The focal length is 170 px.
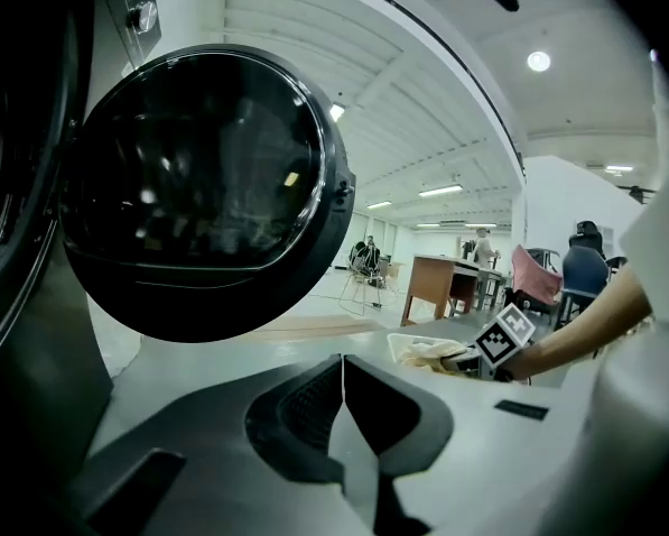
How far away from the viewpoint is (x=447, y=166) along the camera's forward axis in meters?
2.97

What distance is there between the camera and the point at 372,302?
2.64 meters

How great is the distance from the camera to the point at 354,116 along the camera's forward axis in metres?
2.25

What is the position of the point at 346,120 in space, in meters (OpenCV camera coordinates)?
(0.194, -2.552, 2.398)

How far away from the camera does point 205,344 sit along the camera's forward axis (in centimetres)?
48.6

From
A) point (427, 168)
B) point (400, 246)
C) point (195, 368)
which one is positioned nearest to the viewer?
point (195, 368)

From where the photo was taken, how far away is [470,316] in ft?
4.08

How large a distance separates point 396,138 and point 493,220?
454.8 centimetres

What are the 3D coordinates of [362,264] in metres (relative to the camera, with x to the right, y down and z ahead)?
(0.327, -0.046, 1.958)

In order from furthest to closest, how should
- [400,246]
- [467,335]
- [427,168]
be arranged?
[400,246] → [427,168] → [467,335]

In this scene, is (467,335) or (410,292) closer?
(467,335)

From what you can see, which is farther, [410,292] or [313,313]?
[313,313]

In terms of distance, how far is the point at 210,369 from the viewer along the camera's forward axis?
15.16 inches

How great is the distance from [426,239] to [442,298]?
5.25 metres

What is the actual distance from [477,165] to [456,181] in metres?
0.89

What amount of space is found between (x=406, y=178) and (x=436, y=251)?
9.346ft

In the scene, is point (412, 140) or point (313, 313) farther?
point (412, 140)

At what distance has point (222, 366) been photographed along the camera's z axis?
414mm

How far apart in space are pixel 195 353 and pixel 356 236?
19.319 feet

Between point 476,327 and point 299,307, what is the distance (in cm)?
173.8

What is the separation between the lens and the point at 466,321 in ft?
3.63

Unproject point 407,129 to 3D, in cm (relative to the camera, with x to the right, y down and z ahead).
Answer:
(122.8, -239.7, 231.0)

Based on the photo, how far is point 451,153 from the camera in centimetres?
251.8
